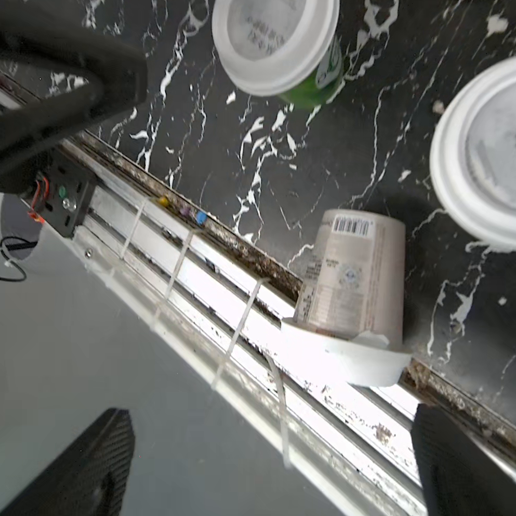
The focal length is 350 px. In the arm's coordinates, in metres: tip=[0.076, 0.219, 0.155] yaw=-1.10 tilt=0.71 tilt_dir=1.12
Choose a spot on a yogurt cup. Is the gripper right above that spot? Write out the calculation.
Yogurt cup: pixel (275, 15)
Where the gripper would land: (352, 352)
Offset right in the image: about -0.038 m
Offset up in the image: about 0.166 m
Image right, in the arm's axes = (cos(yaw), sin(yaw)) = (cos(-1.10), sin(-1.10)) = (0.454, -0.891)
Image up, in the arm's axes = (-sin(yaw), cos(yaw)) = (0.891, 0.454)
Move = offset right * image right + offset up * image up = -0.038 * (0.454, -0.891) + 0.166 * (0.891, 0.454) = (0.131, 0.109) m
Target = tip + move = (0.076, 0.219) + (0.131, 0.109) = (0.207, 0.328) m
Distance to move = sqrt(0.131^2 + 0.109^2) = 0.170 m
Lined up (within 0.02 m)? 0.170 >= 0.02, so no
